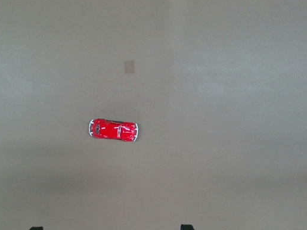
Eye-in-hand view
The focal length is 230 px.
Question: How far should the jaws open to grab the toy car near (113,130)?
(a) 8.4 cm
(b) 4.4 cm
Answer: b

Question: Please, the length of the toy car near (113,130)?
(a) 11.9 cm
(b) 5.1 cm
(c) 7.8 cm
(d) 3.4 cm
Answer: a

Question: depth of the toy car near (113,130)
(a) 54.2 cm
(b) 26.0 cm
Answer: a

